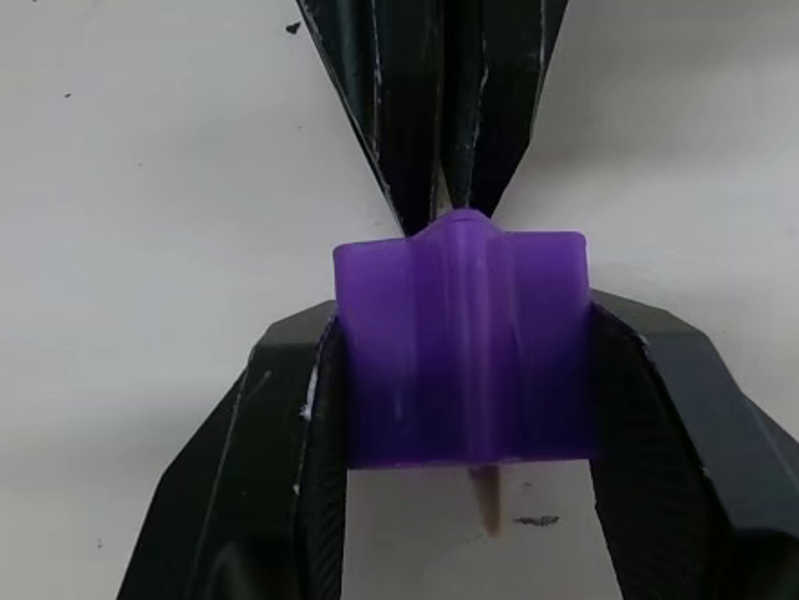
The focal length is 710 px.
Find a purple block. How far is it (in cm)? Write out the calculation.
Location: (461, 315)
Endpoints: (458, 212), (472, 463)
Size in pixels = √((472 - 458)² + (463 - 212)²) = 251 px
Physical size ≈ 2.9 cm
Depth = focal length · physical size / size in pixels = 710 · 2.9 / 251 = 8.2 cm
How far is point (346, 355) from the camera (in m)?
0.09
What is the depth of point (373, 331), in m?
0.09
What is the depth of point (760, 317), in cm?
10.6
